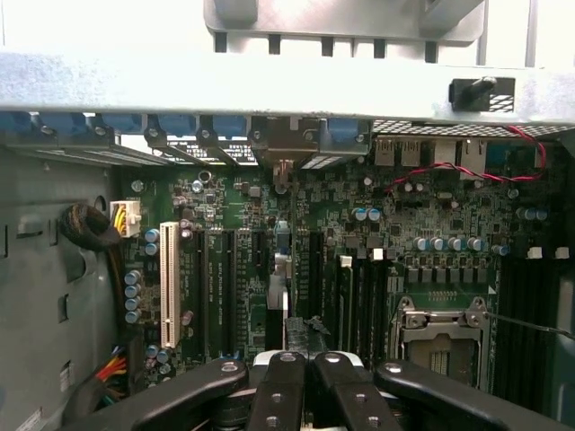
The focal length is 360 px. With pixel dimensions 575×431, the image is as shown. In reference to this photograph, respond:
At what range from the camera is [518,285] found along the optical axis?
0.861 feet

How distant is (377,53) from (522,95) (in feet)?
0.614

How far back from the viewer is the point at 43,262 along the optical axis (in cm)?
17.3

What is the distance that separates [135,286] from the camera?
0.246 metres

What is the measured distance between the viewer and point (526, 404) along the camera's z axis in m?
0.270

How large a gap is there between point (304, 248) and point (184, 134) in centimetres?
14.1

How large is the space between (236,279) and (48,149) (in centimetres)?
14.4

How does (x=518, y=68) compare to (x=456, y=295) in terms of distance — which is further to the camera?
(x=456, y=295)

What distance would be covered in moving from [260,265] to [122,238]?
99 mm

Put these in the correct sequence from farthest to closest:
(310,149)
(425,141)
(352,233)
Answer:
(352,233) > (425,141) > (310,149)

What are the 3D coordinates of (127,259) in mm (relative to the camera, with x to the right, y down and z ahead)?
(-112, 28, 248)

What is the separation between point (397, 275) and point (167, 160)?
0.580 ft

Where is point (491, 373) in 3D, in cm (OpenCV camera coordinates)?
(15.7, 11.8, 26.7)

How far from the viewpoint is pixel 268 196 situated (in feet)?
0.823

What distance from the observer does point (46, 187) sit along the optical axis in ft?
0.570

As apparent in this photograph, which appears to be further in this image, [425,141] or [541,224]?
[541,224]

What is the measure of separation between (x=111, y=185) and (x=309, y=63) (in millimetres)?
193

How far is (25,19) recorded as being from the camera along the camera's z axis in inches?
9.99

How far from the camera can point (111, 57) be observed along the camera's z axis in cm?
9.5

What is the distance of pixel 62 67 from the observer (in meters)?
0.095

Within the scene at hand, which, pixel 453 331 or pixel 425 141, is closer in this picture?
pixel 425 141

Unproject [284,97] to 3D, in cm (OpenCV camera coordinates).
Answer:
(-0.1, -3.4, 9.8)

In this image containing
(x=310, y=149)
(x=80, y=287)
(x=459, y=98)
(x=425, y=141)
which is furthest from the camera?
(x=425, y=141)
